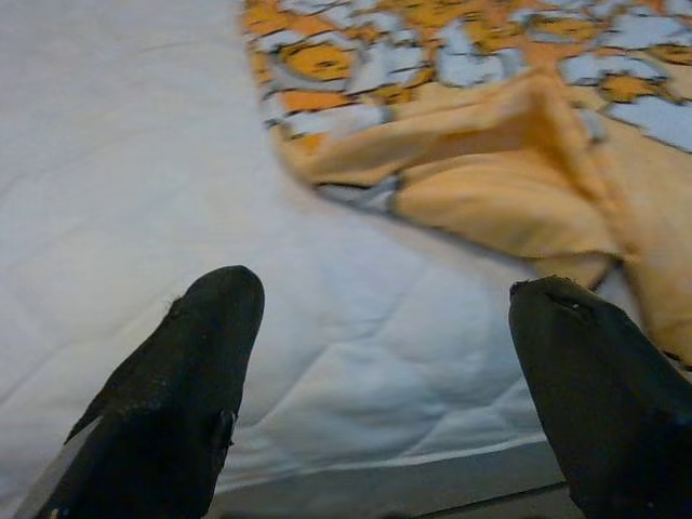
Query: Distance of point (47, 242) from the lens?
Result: Around 14.2 inches.
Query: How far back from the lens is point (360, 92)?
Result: Around 20.7 inches.
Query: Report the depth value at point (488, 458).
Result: Around 16.0 inches.
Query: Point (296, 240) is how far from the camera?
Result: Around 14.5 inches.
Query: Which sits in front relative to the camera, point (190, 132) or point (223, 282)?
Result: Point (223, 282).
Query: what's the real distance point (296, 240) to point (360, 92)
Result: Around 9.8 inches.
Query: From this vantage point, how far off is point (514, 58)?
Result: Around 24.1 inches.
